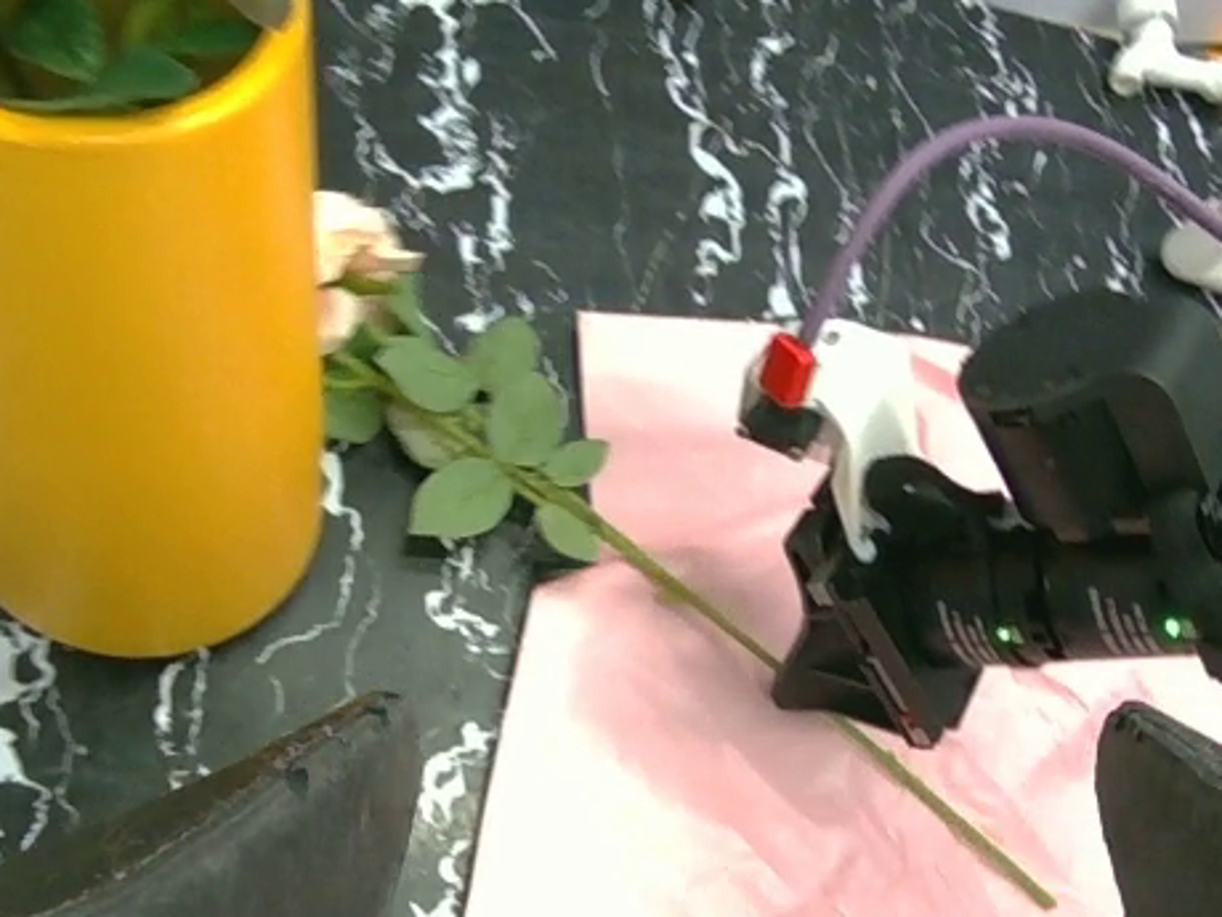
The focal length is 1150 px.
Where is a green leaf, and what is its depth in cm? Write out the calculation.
Location: (458, 509)
Opposite edges: (415, 498), (511, 498)
Size in pixels = 511 - 415 = 96 px
True size ≈ 3.8 cm
Depth = focal length × true size / size in pixels = 1150 × 3.8 / 96 = 45.5 cm
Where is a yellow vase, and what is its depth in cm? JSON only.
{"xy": [75, 248], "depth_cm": 22.0}
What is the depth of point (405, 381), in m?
0.47
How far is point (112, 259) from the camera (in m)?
0.23
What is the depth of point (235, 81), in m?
0.21
